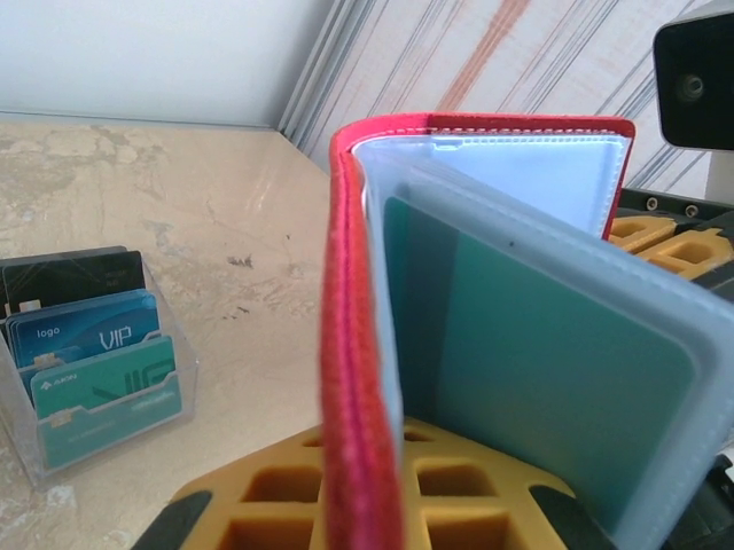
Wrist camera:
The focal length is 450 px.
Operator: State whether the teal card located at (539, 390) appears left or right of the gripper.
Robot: right
